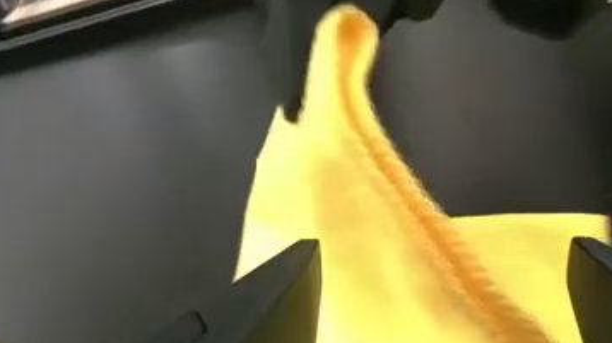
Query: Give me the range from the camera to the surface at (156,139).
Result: Around 385 millimeters.
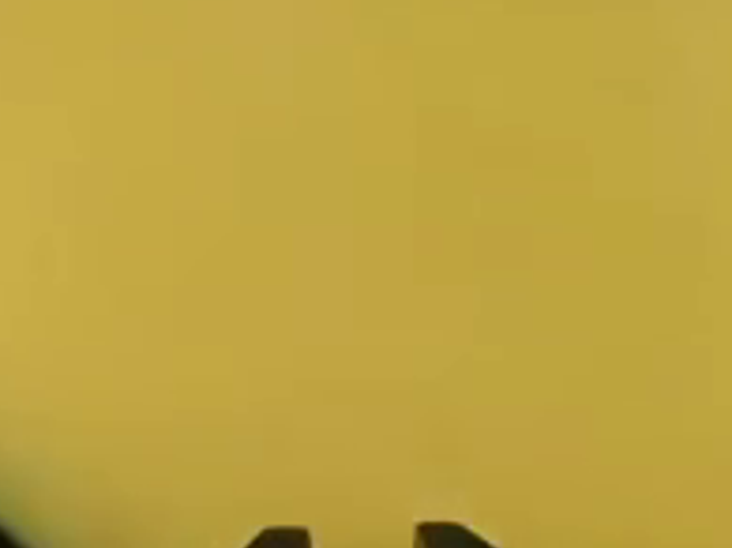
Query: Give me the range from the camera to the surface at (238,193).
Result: Around 176 millimeters.
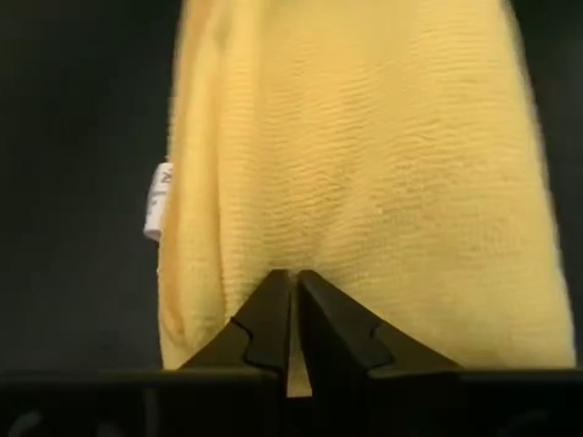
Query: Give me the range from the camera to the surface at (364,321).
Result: Around 76 millimeters.
